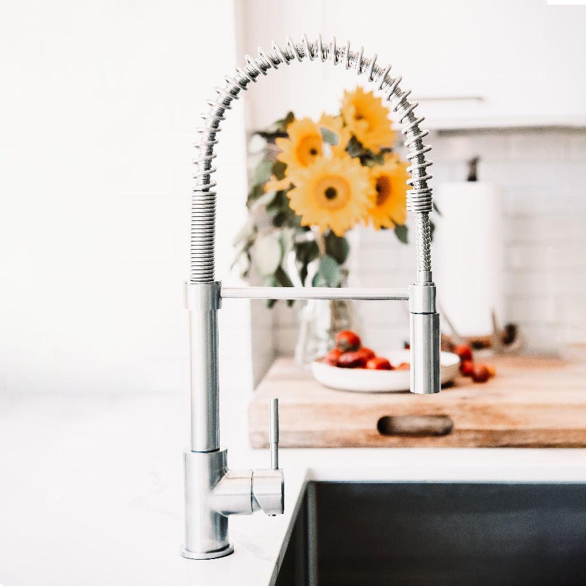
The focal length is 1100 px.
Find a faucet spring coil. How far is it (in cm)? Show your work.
Location: (262, 68)
Opposite edges: (195, 167), (422, 118)
Size in the image = √((422 - 195)² + (167 - 118)²) = 232 px
Physical size ≈ 22.3 cm
Depth = focal length × physical size / size in the image = 1100 × 22.3 / 232 = 105.7 cm
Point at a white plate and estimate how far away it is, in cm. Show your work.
Location: (380, 377)
Opposite edges: (316, 379), (459, 367)
Size in the image = √((459 - 316)² + (379 - 367)²) = 144 px
Physical size ≈ 19.8 cm
Depth = focal length × physical size / size in the image = 1100 × 19.8 / 144 = 151.2 cm
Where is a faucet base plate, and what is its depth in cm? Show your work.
Location: (207, 553)
Opposite edges: (181, 555), (233, 551)
Size in the image = √((233 - 181)² + (555 - 551)²) = 52 px
Physical size ≈ 5.0 cm
Depth = focal length × physical size / size in the image = 1100 × 5.0 / 52 = 105.8 cm
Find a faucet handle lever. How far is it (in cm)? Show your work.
Location: (273, 432)
Opposite edges: (273, 398), (274, 469)
Size in the image = √((274 - 273)² + (469 - 398)²) = 71 px
Physical size ≈ 6.9 cm
Depth = focal length × physical size / size in the image = 1100 × 6.9 / 71 = 106.9 cm
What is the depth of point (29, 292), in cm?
174.1
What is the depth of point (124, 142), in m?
1.68
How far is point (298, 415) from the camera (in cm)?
144.6
